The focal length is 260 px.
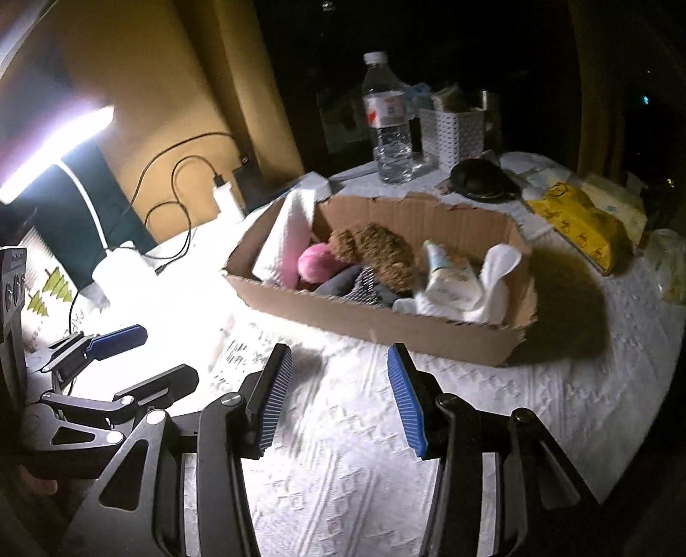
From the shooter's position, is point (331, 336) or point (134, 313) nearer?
point (331, 336)

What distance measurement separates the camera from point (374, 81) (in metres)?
0.303

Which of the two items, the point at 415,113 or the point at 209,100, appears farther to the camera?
the point at 415,113

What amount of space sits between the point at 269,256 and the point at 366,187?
242 millimetres

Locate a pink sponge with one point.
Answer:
(315, 263)

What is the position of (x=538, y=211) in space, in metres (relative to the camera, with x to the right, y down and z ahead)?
(0.262, -0.090, 0.268)

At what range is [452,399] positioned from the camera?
0.246 feet

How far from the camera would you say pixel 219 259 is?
0.356 meters

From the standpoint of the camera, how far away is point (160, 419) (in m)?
0.061

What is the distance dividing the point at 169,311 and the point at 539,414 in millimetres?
419

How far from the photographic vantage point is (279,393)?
0.094 metres

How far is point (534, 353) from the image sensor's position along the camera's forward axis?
17.8cm

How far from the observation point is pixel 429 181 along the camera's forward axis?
406 mm

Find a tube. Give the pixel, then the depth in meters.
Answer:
(435, 259), 0.211 meters

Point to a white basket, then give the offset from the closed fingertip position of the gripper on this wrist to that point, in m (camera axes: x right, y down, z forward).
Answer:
(452, 128), offset (0.186, -0.286, 0.226)

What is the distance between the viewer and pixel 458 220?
0.763ft

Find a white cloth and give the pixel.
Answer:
(493,274)

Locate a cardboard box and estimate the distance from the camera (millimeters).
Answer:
[369, 325], 195 millimeters

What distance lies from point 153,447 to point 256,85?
0.403 m

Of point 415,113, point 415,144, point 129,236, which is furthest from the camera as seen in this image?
point 415,144

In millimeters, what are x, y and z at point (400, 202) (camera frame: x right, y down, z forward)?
(60, -76, 249)

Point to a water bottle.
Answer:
(388, 120)

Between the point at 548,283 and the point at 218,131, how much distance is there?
1.547ft
